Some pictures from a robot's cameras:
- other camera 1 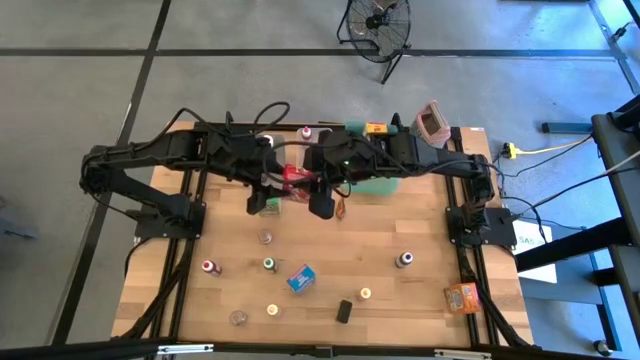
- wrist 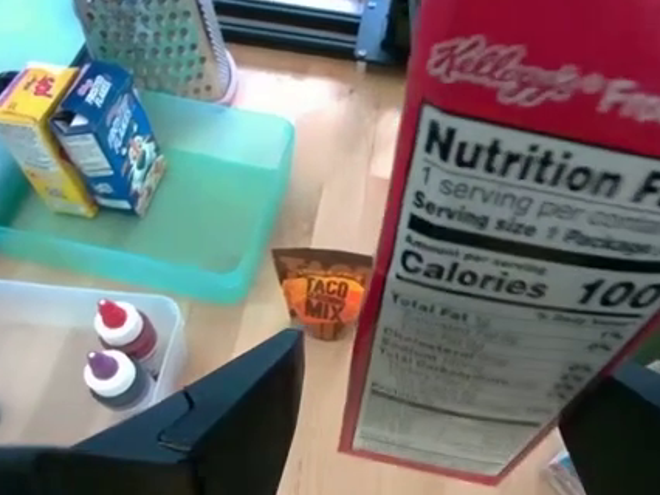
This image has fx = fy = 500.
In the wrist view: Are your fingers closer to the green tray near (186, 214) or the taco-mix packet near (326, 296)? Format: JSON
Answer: {"answer": "taco-mix packet"}
